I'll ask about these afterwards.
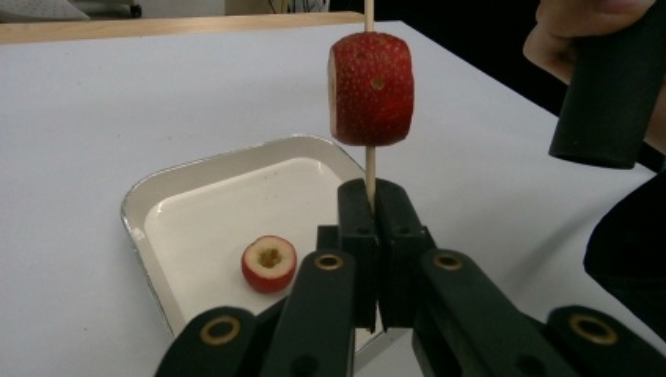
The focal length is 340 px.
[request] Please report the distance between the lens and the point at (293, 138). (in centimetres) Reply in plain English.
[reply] 25.9 cm or so.
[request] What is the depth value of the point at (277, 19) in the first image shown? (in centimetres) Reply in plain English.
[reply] About 48.2 cm.
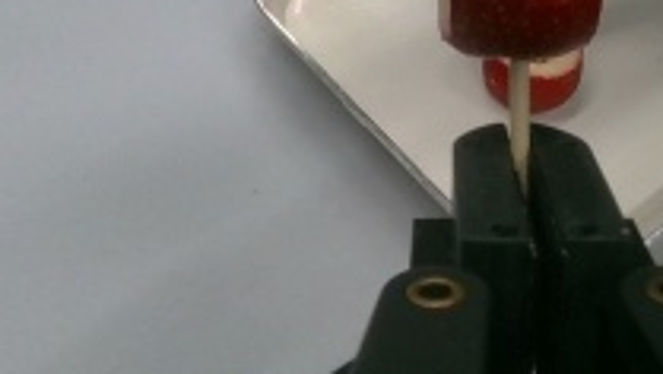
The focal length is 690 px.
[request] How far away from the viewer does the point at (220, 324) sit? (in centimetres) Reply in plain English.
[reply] Roughly 17.3 cm.
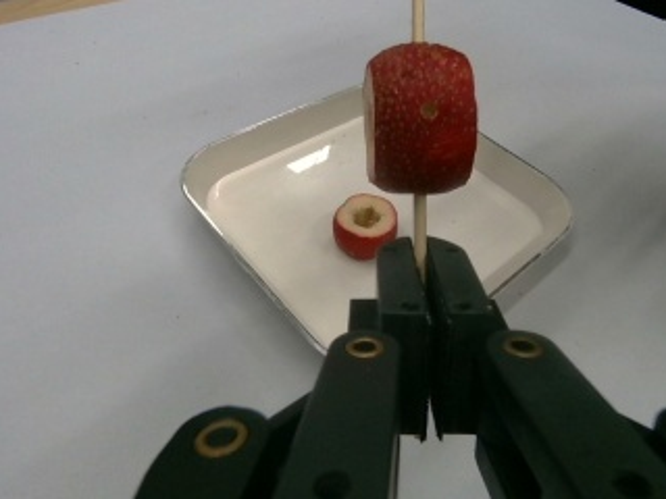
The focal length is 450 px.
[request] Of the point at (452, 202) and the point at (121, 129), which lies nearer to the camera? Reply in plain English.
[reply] the point at (452, 202)
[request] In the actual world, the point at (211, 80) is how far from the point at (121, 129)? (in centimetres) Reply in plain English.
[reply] It's about 7.0 cm.
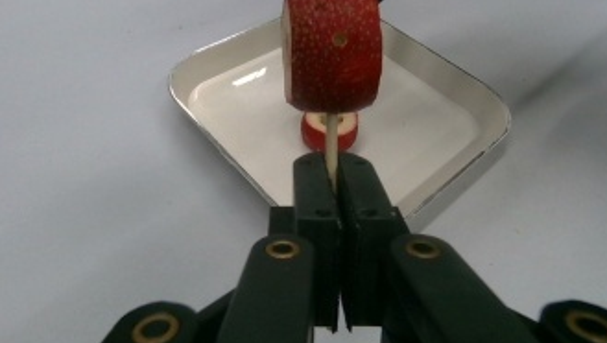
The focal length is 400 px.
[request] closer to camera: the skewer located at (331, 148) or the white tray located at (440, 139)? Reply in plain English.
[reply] The skewer is the nearer one.
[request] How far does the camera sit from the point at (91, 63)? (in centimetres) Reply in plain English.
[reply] Depth: 24.2 cm.
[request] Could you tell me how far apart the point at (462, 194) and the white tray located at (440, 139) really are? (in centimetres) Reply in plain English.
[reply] About 3.6 cm, straight-line.
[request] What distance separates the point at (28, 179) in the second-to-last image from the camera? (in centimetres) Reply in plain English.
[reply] 24.1 cm or so.
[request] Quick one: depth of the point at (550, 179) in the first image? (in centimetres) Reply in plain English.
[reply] Roughly 32.3 cm.
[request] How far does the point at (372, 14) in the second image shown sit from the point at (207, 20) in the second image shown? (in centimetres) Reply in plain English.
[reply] About 5.4 cm apart.
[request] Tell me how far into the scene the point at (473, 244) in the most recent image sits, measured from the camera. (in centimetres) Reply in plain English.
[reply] 19.2 cm.
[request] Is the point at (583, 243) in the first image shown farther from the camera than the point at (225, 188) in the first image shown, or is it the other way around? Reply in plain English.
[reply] That would be the point at (583, 243) in the first image shown.
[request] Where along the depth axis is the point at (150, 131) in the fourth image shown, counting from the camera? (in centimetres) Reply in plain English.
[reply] About 21.3 cm.
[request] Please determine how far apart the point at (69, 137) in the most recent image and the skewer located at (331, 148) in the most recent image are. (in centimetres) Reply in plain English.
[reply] About 16.8 cm.
